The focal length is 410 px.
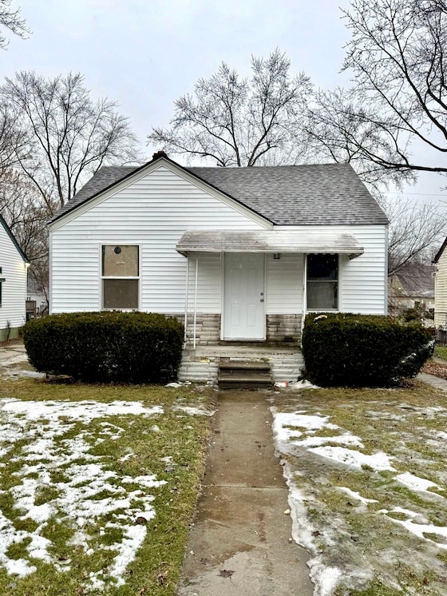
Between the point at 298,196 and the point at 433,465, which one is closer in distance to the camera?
the point at 433,465

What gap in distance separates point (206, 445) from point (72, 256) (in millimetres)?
7136

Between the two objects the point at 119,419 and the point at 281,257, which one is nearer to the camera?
the point at 119,419

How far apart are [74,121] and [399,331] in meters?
26.6

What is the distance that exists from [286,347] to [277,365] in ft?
4.01

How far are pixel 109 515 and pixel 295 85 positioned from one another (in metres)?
26.6

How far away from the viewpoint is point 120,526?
296 centimetres

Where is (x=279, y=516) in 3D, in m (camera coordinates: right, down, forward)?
(0.44, 1.71, 3.24)

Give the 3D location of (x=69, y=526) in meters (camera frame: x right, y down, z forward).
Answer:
(-1.10, 1.63, 2.96)

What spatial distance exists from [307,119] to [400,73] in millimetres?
5304

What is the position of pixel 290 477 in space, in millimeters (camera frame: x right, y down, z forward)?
(638, 1715, 3966)

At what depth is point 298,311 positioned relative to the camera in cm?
1006

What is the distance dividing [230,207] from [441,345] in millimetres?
12183

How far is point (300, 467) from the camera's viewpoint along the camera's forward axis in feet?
13.7

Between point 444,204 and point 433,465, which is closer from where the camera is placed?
point 433,465

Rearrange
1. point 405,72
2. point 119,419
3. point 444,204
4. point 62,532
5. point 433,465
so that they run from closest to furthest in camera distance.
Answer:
point 62,532
point 433,465
point 119,419
point 405,72
point 444,204

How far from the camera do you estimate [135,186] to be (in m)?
10.3

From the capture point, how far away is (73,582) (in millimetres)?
2344

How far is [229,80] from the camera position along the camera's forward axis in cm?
2592

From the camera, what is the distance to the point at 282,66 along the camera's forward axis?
25.0 metres

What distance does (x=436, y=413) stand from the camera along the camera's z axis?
20.5 feet

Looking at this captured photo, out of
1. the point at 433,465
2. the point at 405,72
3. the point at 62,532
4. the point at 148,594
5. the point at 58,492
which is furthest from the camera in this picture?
the point at 405,72

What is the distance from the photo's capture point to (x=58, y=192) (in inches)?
1081
